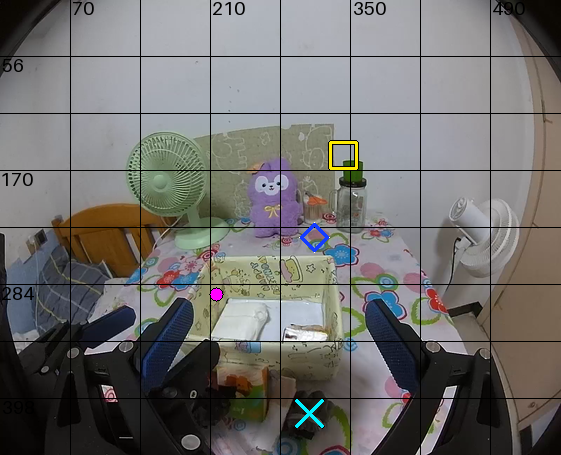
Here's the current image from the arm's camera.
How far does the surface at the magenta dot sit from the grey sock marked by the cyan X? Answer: roughly 23.0cm
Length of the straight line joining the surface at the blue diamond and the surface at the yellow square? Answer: approx 27.0cm
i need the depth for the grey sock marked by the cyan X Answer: That's 17.5cm.
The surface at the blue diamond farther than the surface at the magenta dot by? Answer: Approximately 22.4cm.
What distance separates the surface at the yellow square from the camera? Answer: Roughly 59.4cm from the viewpoint.
